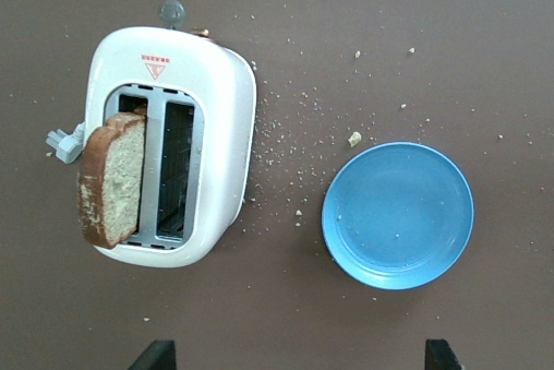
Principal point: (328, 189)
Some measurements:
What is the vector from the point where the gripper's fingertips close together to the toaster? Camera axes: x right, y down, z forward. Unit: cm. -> (-10.6, -15.2, 20.4)
